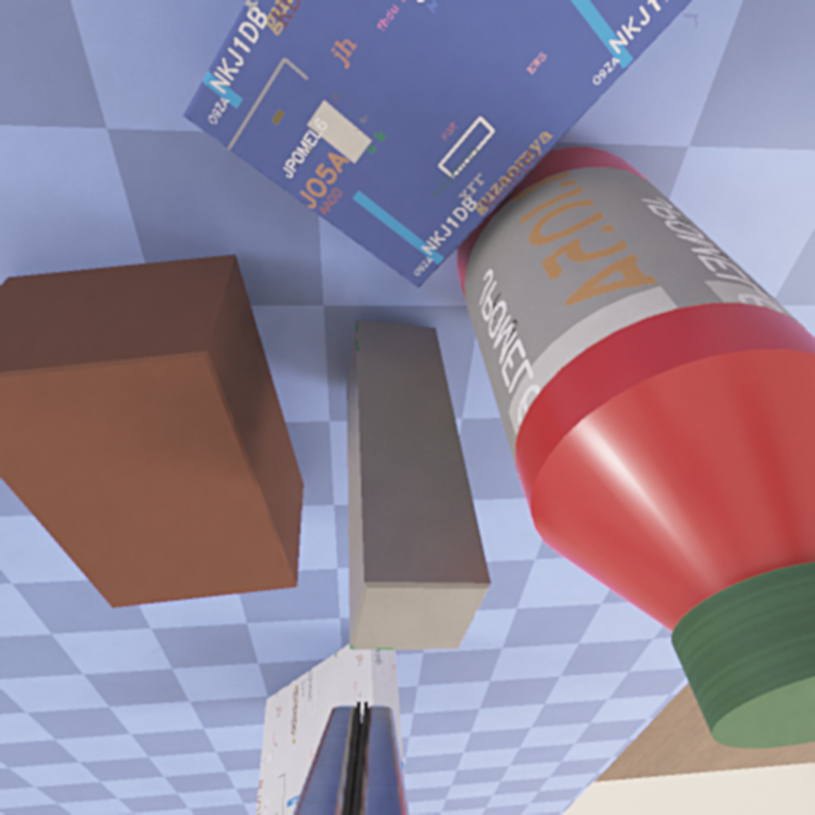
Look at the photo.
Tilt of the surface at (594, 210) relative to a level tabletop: 90 degrees
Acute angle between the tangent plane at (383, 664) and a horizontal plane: 90 degrees
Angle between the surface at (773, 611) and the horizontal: 90 degrees
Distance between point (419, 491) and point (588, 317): 55 millimetres
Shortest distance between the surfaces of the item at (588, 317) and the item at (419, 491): 13 millimetres
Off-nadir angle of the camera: 43 degrees
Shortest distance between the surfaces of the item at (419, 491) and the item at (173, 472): 24 millimetres
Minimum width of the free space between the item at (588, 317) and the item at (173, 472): 63 millimetres
